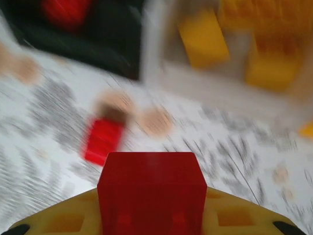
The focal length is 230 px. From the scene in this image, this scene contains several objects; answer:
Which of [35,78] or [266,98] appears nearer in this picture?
[266,98]

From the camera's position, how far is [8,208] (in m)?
0.247

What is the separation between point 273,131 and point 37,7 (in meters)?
0.235

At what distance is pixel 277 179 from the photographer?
8.11 inches

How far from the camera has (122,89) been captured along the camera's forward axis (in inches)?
8.56

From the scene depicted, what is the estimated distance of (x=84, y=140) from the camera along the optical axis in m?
0.227

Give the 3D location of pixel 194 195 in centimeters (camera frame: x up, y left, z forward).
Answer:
(-2.2, -1.1, 6.6)

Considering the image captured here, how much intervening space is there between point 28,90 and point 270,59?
0.229 meters

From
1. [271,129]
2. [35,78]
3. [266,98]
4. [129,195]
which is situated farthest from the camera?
[35,78]

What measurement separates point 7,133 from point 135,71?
171 millimetres

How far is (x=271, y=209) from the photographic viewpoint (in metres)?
0.209

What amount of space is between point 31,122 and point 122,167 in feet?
0.668

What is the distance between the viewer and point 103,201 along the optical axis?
0.216 feet

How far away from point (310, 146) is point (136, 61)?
0.544 feet

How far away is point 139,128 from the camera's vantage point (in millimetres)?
219

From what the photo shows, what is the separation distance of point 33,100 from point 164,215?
8.47 inches

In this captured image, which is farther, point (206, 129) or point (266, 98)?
point (206, 129)

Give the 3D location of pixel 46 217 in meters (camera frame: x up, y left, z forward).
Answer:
(-0.029, 0.032, 0.066)

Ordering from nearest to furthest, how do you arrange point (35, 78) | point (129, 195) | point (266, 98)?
1. point (129, 195)
2. point (266, 98)
3. point (35, 78)

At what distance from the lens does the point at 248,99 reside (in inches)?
6.41

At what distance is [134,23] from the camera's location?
0.445ft

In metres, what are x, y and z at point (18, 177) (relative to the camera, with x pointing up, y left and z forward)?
(-0.065, 0.151, 0.242)

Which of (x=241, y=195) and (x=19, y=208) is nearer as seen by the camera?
(x=241, y=195)
